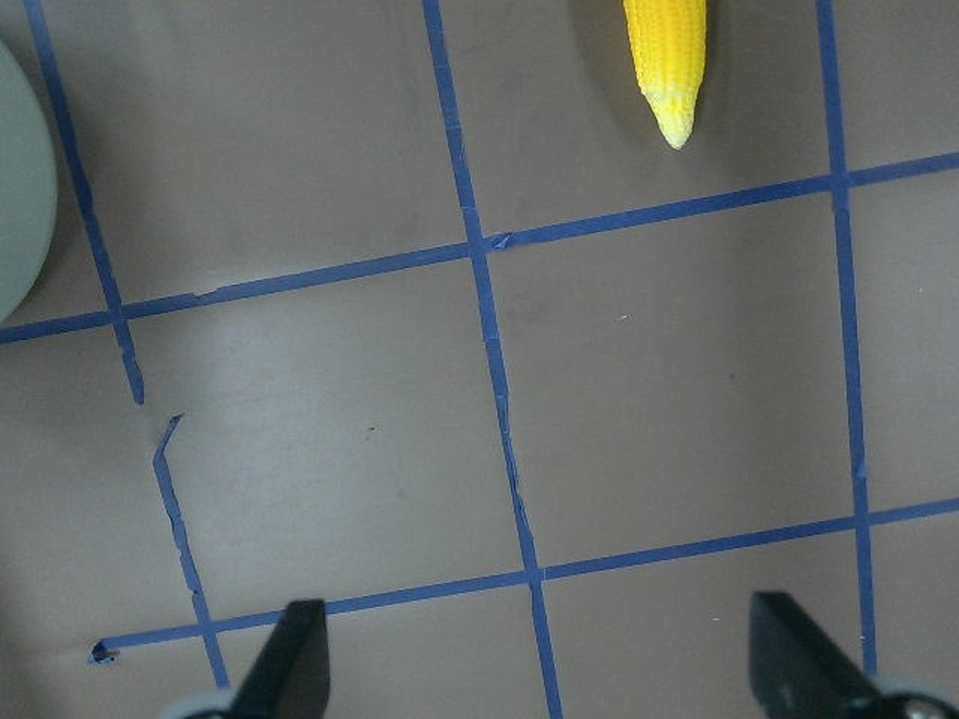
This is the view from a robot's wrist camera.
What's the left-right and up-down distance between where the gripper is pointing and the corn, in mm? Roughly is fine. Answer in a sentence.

Before approaching the corn, the arm must first move 88 millimeters right and 217 millimeters up.

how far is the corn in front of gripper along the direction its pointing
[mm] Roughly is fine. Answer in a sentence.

Projected onto the approach axis, the distance from the fingertips to the corn comes to 248 millimeters.

